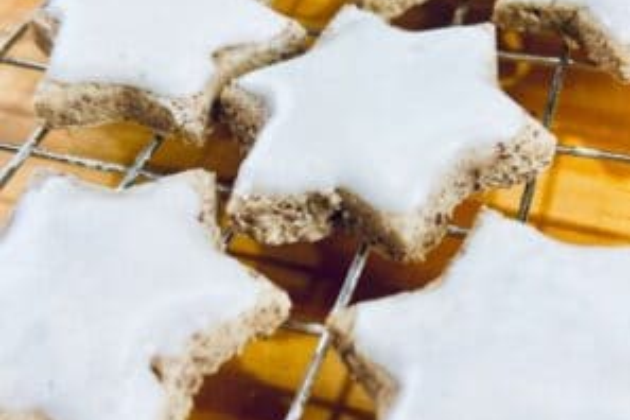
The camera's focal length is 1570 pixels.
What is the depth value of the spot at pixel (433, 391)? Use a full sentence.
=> The distance from the camera to the spot at pixel (433, 391) is 22.8 centimetres.
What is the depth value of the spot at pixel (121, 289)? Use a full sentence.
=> The distance from the camera to the spot at pixel (121, 289) is 24.3 centimetres.
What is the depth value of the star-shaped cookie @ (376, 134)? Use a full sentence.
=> The distance from the camera to the star-shaped cookie @ (376, 134) is 26.1 centimetres.
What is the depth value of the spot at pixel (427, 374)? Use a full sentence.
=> The distance from the camera to the spot at pixel (427, 374) is 23.0 centimetres.
